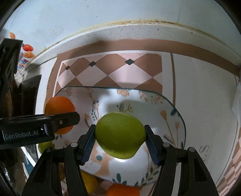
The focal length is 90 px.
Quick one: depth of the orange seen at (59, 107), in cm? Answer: Approximately 11 centimeters.
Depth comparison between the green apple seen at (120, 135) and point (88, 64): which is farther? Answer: Point (88, 64).
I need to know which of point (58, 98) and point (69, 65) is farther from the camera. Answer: Point (69, 65).
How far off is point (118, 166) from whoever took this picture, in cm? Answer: Approximately 13 centimeters.
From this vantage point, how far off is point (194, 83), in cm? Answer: Approximately 13 centimeters.
